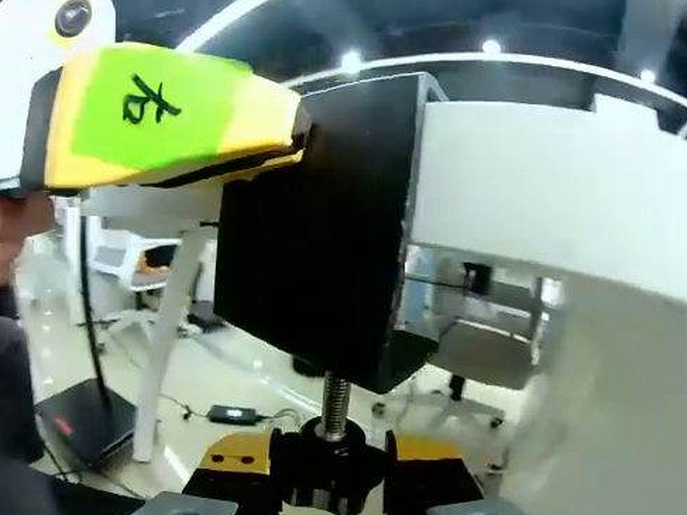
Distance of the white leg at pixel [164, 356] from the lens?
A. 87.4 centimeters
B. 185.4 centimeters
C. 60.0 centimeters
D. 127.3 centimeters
C
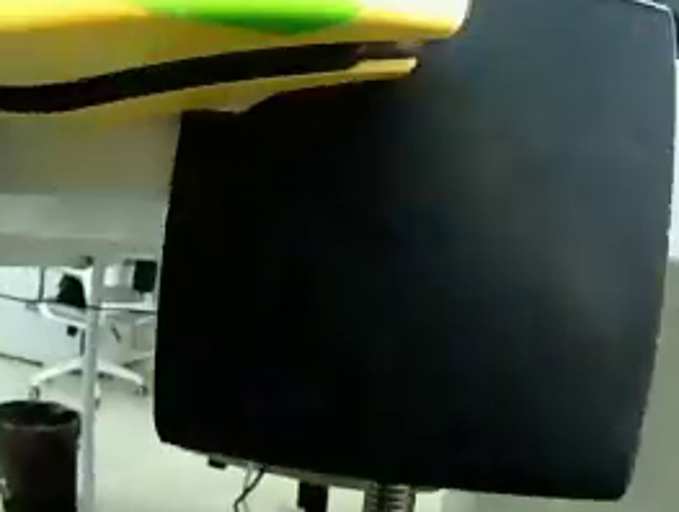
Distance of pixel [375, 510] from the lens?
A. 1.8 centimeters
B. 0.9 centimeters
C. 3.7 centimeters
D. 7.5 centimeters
D
